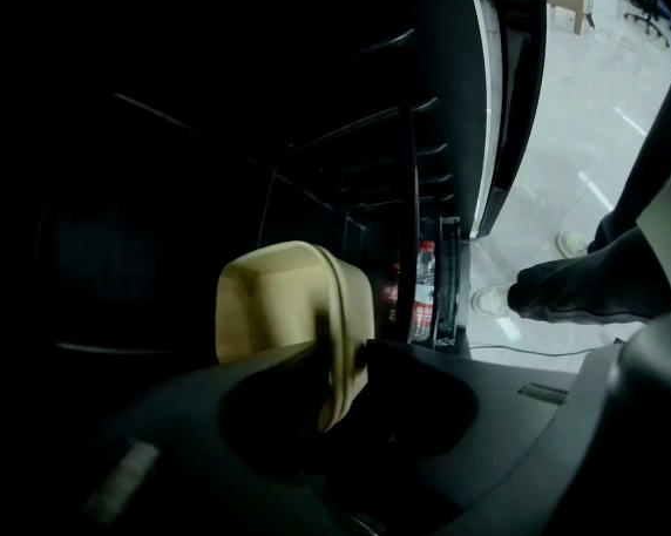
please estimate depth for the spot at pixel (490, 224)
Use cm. 40.8 centimeters.
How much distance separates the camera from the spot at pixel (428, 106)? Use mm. I'd say 122 millimeters.
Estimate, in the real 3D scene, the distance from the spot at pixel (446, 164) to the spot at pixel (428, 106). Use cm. Around 10.5 centimeters, point to point.
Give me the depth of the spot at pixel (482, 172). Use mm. Its depth is about 207 millimeters.
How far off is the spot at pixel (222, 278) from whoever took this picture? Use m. Estimated at 0.162 meters.
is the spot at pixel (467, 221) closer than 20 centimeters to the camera no
